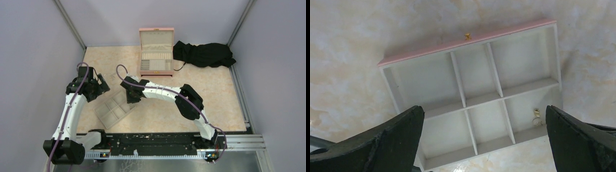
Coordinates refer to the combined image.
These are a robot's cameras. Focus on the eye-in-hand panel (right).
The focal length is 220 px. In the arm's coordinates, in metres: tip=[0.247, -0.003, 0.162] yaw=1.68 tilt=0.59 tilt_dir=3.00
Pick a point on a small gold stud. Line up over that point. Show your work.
Small gold stud: at (467, 37)
Going straight down, the gripper lands at: (465, 63)
Error right in the image ≈ 0.003 m
Error up in the image ≈ 0.037 m
Image right, in the arm's axes = (cos(yaw), sin(yaw)) = (cos(1.68), sin(1.68)) = (-0.109, 0.994)
Image up, in the arm's axes = (-sin(yaw), cos(yaw)) = (-0.994, -0.109)
Move = error right × image right + error up × image up = 0.003 × (-0.109, 0.994) + 0.037 × (-0.994, -0.109) = (-0.037, -0.001) m
New position = tip + move = (0.247, -0.003) + (-0.037, -0.001) = (0.210, -0.004) m
Distance to move = √((-0.037)² + (-0.001)²) = 0.037 m
Already lined up (within 0.02 m)? 0.037 ≥ 0.02, so no
